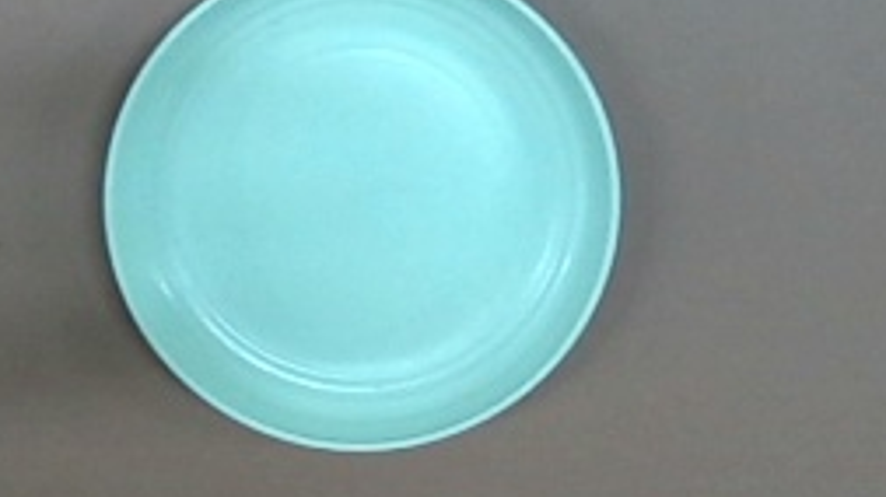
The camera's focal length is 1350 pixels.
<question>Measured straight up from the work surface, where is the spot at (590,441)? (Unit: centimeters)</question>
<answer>0.0</answer>
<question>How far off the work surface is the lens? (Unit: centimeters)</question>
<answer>52.3</answer>
